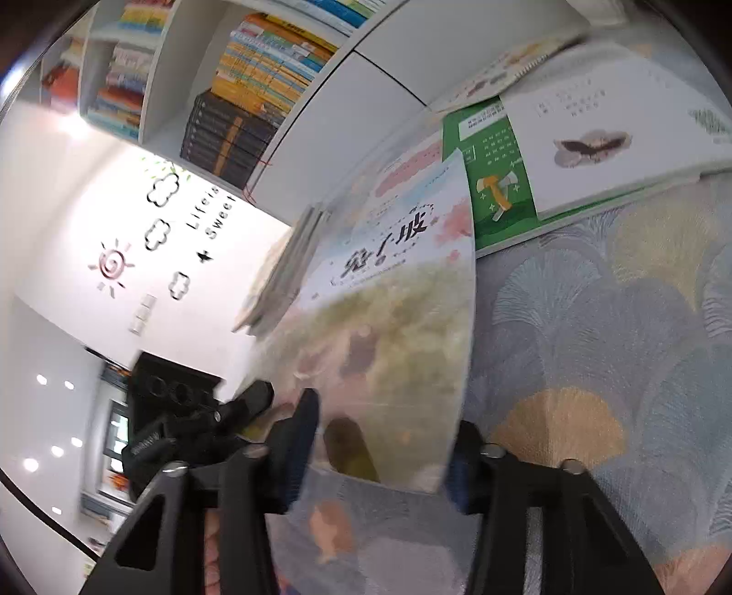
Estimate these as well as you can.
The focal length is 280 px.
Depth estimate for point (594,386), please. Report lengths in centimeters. 7.3 cm.
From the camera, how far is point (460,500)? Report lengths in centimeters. 6.8 cm.
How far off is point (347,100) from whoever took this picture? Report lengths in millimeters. 401 mm.
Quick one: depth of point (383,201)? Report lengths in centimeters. 28.7 cm.
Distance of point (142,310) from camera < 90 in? Yes.
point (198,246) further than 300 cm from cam No.
